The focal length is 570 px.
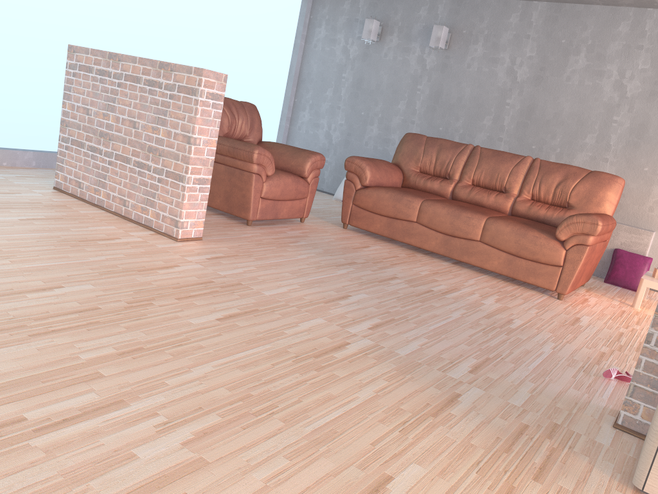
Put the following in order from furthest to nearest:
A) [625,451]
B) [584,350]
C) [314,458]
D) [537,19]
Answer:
[537,19] → [584,350] → [625,451] → [314,458]

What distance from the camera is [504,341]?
2.96 metres

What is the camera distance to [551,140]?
18.8ft

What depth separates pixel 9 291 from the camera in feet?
7.53

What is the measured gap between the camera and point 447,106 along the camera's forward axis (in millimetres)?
6327

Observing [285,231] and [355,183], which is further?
[355,183]

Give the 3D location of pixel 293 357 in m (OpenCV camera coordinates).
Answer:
(-0.14, 0.43, 2.23)

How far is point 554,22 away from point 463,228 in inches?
105

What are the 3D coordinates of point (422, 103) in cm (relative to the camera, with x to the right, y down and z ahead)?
(106, -164, 649)

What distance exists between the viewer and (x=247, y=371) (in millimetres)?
2043

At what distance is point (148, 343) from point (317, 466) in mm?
860

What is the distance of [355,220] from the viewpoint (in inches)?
199

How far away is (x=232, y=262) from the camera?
3355mm

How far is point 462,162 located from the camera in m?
5.23

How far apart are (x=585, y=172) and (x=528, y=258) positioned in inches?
43.0

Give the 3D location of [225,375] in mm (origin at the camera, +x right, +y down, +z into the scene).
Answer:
(-358, 447, 1978)

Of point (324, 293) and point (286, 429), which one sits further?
point (324, 293)

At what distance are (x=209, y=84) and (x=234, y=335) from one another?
5.71 ft

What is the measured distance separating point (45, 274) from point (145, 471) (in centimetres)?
147

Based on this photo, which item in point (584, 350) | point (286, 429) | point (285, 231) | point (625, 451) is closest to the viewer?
point (286, 429)

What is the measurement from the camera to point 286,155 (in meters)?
4.93

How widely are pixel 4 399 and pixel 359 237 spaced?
11.7 feet

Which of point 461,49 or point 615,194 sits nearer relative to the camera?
point 615,194
